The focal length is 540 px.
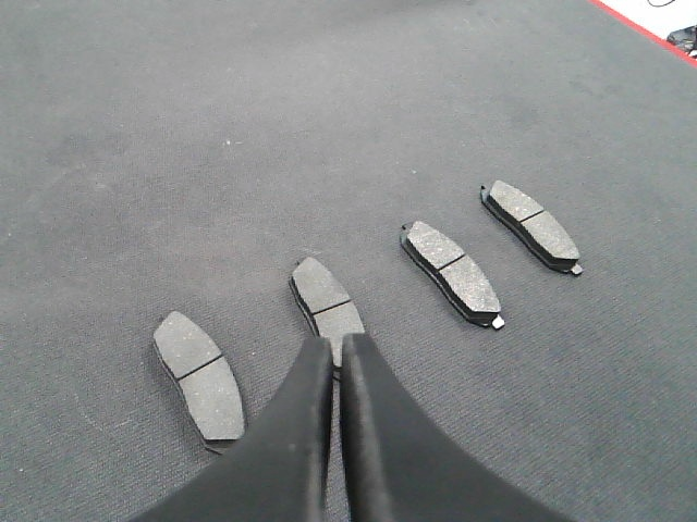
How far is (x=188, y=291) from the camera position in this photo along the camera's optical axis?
1.312 ft

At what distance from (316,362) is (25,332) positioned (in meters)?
0.331

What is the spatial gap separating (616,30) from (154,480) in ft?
2.555

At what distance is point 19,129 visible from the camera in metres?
0.494

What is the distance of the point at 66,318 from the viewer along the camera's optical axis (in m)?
0.376

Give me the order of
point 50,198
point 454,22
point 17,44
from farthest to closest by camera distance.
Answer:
point 454,22 → point 17,44 → point 50,198

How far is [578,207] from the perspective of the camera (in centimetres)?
50.3

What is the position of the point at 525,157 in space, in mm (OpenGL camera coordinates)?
(187, 84, -543)

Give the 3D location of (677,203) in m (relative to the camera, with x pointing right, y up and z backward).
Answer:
(0.324, 0.035, -0.521)

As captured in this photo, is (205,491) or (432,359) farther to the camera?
(432,359)

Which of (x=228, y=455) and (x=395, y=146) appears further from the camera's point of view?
(x=395, y=146)

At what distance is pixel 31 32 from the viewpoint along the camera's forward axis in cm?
60.0

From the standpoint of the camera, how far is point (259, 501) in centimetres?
6.3

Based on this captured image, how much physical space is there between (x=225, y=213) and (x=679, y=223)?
1.354 ft

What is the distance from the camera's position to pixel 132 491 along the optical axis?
0.311 meters

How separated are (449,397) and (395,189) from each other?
199 mm

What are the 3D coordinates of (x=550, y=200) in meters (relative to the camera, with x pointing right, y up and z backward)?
(0.197, 0.037, -0.504)

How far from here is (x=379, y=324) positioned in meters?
0.399

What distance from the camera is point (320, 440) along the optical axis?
0.084m

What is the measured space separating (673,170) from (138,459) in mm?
553

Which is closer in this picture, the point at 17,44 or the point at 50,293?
the point at 50,293

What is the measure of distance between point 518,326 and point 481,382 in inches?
2.32

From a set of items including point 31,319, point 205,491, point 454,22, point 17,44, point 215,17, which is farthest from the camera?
point 454,22
